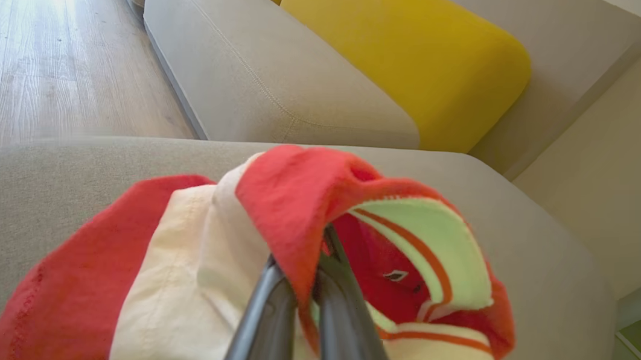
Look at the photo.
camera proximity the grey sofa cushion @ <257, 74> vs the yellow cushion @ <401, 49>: grey sofa cushion
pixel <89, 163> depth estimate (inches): 10
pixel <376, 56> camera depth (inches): 41
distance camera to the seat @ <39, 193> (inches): 9
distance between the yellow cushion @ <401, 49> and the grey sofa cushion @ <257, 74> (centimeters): 56
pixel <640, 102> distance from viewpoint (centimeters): 84
